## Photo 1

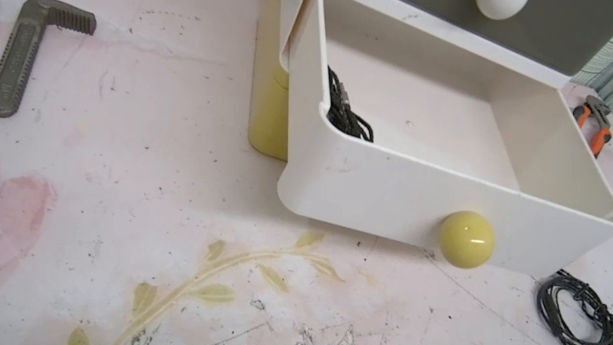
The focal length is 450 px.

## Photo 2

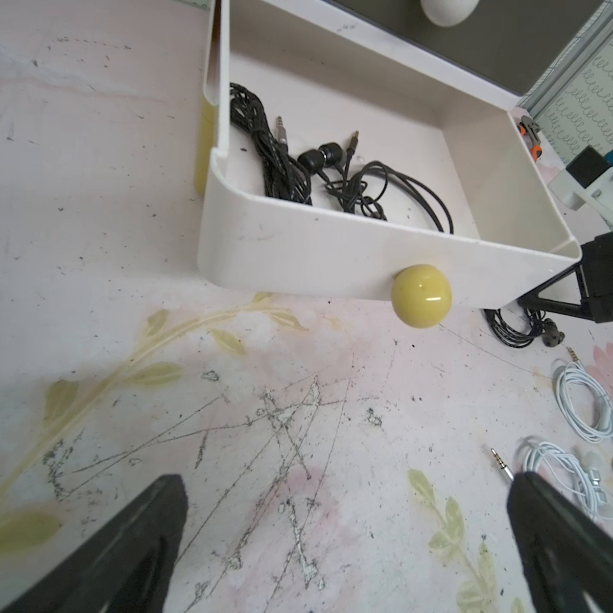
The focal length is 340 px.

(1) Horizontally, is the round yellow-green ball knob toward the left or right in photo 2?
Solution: right
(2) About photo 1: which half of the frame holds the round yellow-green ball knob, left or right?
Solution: right
